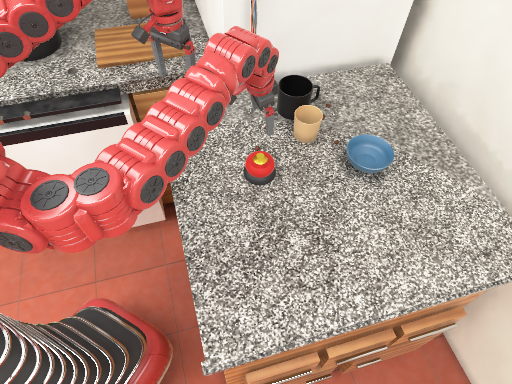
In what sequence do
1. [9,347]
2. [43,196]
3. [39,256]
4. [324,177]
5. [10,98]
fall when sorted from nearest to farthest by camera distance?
[43,196], [9,347], [324,177], [10,98], [39,256]

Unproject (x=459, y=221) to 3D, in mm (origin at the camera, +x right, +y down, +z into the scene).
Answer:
(600, 87, 1103)

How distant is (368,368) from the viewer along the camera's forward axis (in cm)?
169.7

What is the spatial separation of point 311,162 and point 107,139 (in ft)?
2.747

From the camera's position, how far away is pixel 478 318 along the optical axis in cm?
153.3

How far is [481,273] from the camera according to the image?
1008 mm

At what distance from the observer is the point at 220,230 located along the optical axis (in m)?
1.068

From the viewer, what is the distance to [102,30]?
1.609 m

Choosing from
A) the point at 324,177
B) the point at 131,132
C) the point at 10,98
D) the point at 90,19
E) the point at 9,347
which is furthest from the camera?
the point at 90,19

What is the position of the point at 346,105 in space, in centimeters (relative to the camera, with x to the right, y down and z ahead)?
(33.6, -32.1, 139.0)

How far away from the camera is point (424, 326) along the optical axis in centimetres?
123.9

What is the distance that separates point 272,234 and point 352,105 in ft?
2.072

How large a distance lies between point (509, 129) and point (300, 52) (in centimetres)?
75.7

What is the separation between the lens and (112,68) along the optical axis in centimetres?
148.7

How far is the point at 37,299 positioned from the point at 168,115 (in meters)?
1.679

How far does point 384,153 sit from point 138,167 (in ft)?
2.930

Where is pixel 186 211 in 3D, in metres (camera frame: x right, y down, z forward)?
(-0.205, 0.057, 1.103)

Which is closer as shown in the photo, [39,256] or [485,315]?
[485,315]

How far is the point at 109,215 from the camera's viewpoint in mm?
547

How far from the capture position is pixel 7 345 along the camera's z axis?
2.578ft

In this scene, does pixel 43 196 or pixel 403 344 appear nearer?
pixel 43 196

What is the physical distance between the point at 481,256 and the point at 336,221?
0.405 metres
